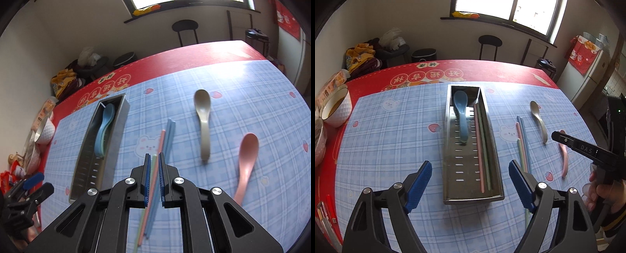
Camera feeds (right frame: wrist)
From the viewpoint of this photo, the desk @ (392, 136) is 24.3 cm away.
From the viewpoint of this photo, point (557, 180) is 22.6 cm away.
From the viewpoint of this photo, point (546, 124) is 33.2 cm away.
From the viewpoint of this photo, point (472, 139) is 26.7 cm away.
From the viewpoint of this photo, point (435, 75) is 40.4 cm away.
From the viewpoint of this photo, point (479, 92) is 32.6 cm away.
